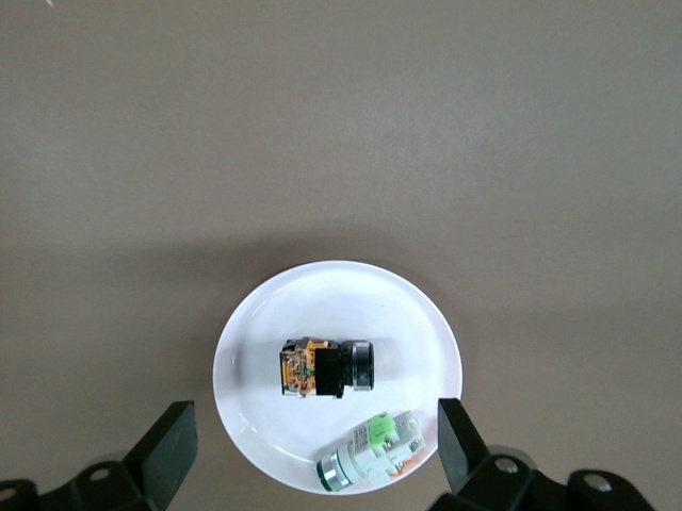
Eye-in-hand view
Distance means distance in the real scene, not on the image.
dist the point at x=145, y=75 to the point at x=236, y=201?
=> 109mm
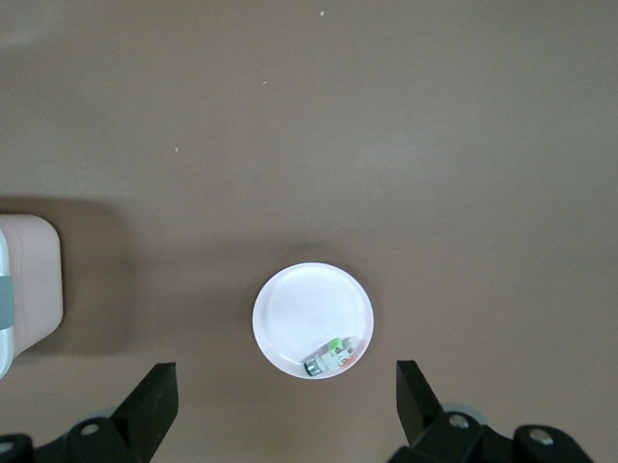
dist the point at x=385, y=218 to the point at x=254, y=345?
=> 290mm
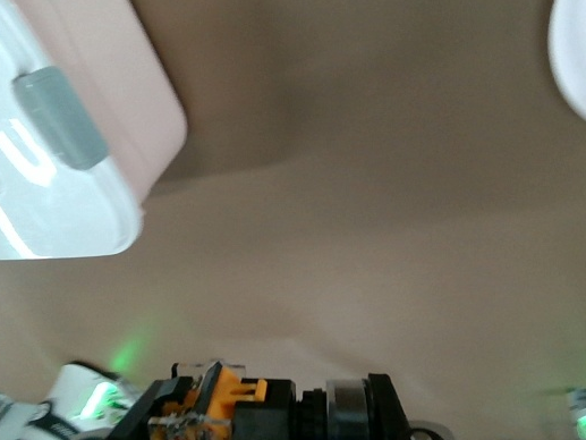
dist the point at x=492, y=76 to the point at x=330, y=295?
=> 315mm
